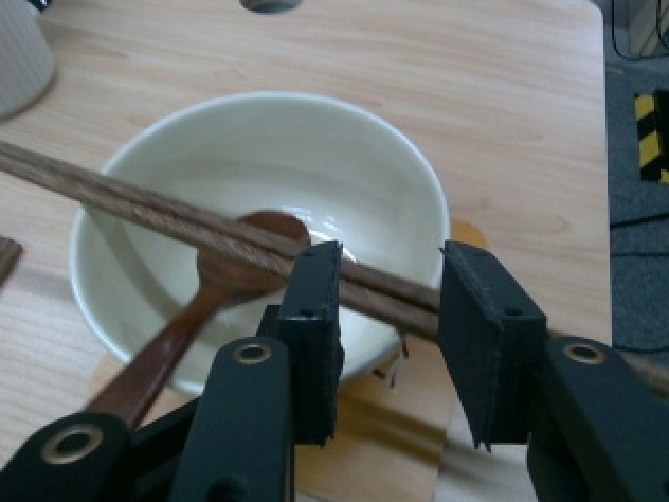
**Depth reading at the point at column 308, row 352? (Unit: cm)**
8cm.

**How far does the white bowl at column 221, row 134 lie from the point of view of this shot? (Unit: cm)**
Close to 19cm.

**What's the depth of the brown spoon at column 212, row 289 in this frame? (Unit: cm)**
About 15cm.

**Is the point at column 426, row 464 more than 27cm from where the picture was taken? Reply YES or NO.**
NO

